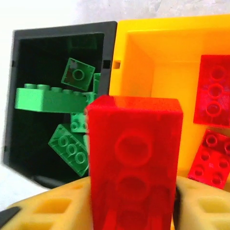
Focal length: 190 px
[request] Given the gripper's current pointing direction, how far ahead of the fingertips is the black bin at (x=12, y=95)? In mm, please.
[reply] ~114 mm
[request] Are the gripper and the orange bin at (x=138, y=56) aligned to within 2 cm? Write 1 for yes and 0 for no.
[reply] 0
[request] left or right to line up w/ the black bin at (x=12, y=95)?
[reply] Left
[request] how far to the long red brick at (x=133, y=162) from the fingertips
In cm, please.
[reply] ~3.1 cm
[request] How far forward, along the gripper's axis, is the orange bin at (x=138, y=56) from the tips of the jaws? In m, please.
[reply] ~0.104 m
